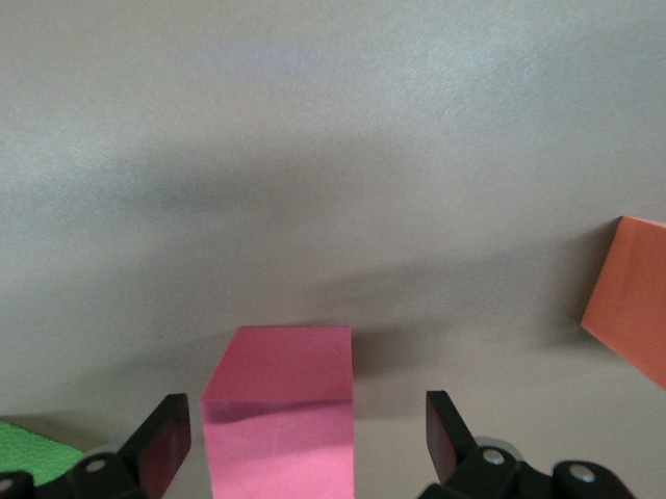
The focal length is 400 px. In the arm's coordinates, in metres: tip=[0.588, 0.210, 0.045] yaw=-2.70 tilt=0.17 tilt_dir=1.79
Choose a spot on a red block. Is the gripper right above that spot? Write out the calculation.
Red block: pixel (281, 411)
Going straight down, the gripper lands at: (309, 397)
Offset right in the picture ≈ -0.008 m
Offset up in the picture ≈ 0.007 m, after correcting for the viewing angle (in raw pixels, the point is below the landing spot)
Picture right, in the arm's axes = (cos(yaw), sin(yaw)) = (cos(-2.70), sin(-2.70)) = (-0.904, -0.427)
Picture up, in the arm's axes = (-sin(yaw), cos(yaw)) = (0.427, -0.904)
Move = offset right * picture right + offset up * picture up = -0.008 * (-0.904, -0.427) + 0.007 * (0.427, -0.904) = (0.010, -0.003) m
Goal = tip + move = (0.588, 0.210) + (0.010, -0.003) = (0.598, 0.207) m
Length of the move = sqrt(0.010^2 + (-0.003)^2) = 0.010 m
Lined up (within 0.02 m)? 0.010 < 0.02, so yes
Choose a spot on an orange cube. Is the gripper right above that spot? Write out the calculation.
Orange cube: pixel (630, 312)
Going straight down, the gripper lands at: (309, 397)
Offset right in the picture ≈ 0.139 m
Offset up in the picture ≈ 0.027 m
Picture right, in the arm's axes = (cos(yaw), sin(yaw)) = (cos(-2.70), sin(-2.70)) = (-0.904, -0.427)
Picture up, in the arm's axes = (-sin(yaw), cos(yaw)) = (0.427, -0.904)
Move = offset right * picture right + offset up * picture up = 0.139 * (-0.904, -0.427) + 0.027 * (0.427, -0.904) = (-0.114, -0.084) m
Goal = tip + move = (0.588, 0.210) + (-0.114, -0.084) = (0.474, 0.126) m
Length of the move = sqrt((-0.114)^2 + (-0.084)^2) = 0.142 m
Lined up (within 0.02 m)? 0.142 >= 0.02, so no
